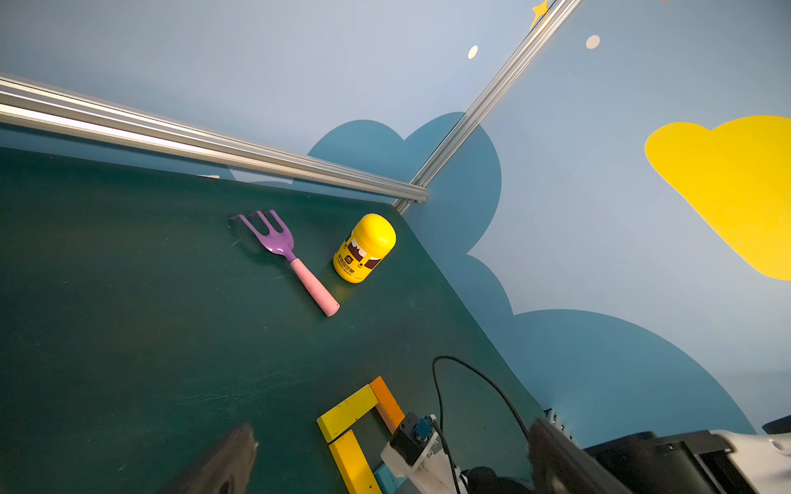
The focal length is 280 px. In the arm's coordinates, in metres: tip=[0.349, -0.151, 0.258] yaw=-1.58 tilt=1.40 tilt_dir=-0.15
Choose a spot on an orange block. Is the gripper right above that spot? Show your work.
Orange block: at (387, 402)
Spot straight below the gripper: below the picture
Gap right in the picture ≈ 0.170 m
Gap up in the picture ≈ 0.144 m
Picture right, in the arm's axes = (cos(yaw), sin(yaw)) = (cos(-1.58), sin(-1.58)) = (-0.009, -1.000)
Picture up, in the arm's axes = (-sin(yaw), cos(yaw)) = (1.000, -0.009)
Move = gap right * picture right + gap up * picture up = 0.170 * (-0.009, -1.000) + 0.144 * (1.000, -0.009) = (0.142, -0.171) m
Target = tip + move = (0.349, -0.151) + (0.142, -0.171) = (0.491, -0.322) m
Distance to move = sqrt(0.142^2 + (-0.171)^2) = 0.222 m
Lined up (within 0.02 m)? 0.222 >= 0.02, so no
